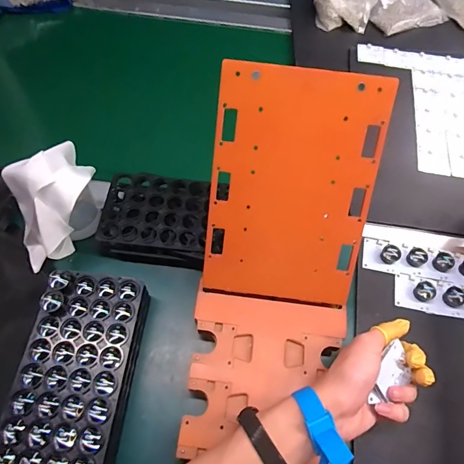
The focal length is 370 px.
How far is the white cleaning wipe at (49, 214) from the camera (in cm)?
42.3
